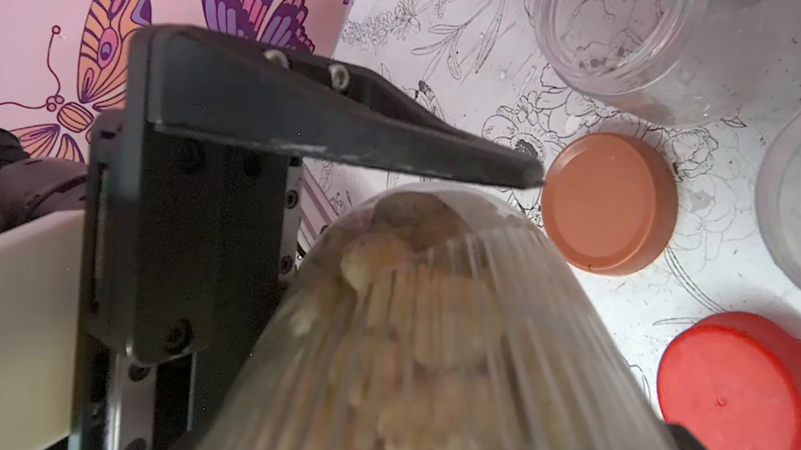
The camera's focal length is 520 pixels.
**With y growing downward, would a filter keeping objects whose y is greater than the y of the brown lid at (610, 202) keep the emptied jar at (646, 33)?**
No

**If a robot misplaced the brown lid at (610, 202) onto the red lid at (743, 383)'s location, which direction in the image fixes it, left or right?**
Left

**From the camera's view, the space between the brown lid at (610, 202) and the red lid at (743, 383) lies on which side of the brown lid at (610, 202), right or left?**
Right

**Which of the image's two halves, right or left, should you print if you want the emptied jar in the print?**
Right

